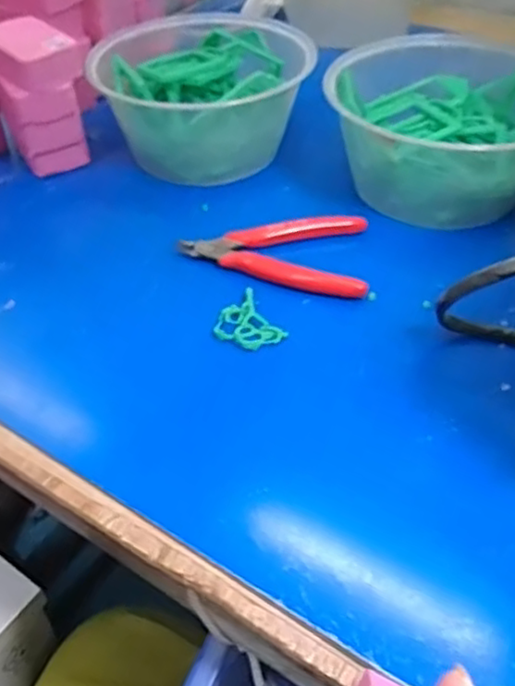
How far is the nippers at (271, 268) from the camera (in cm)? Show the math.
Endpoints: (177, 243), (368, 292)
True size: about 12.9 cm
Size in the image = sqrt((368 - 177)^2 + (292 - 243)^2) = 197 px
Focal length: about 670 px
Distance from the camera = focal length * true size / size in the image = 670 * 12.9 / 197 = 43.9 cm
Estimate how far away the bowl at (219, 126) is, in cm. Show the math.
Endpoints: (85, 63), (317, 63)
True size: about 18.2 cm
Size in the image = 317 - 85 = 232 px
Distance from the camera = focal length * true size / size in the image = 670 * 18.2 / 232 = 52.6 cm
